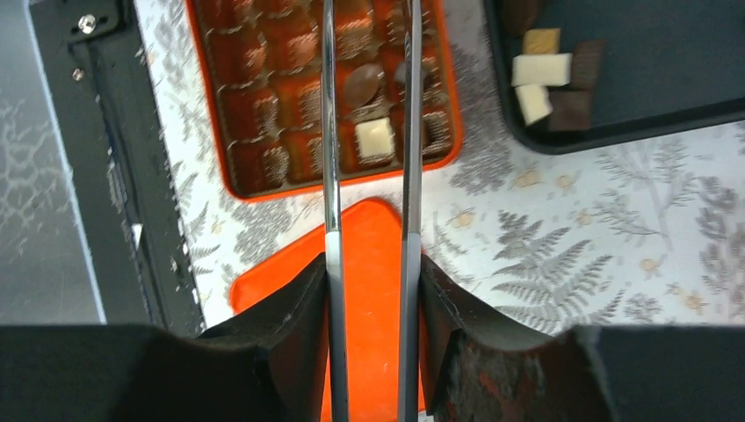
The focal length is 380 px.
Operator: Turning the picture 90 degrees anticlockwise into portrait, which half would hold the black tray at [671, 83], the bottom or top?
(A) bottom
(B) top
Robot: (B) top
Operator: If we cropped this photo down to only its left half, would the part of the orange compartment box at [256, 35] still be in it?
(A) no
(B) yes
Robot: (B) yes
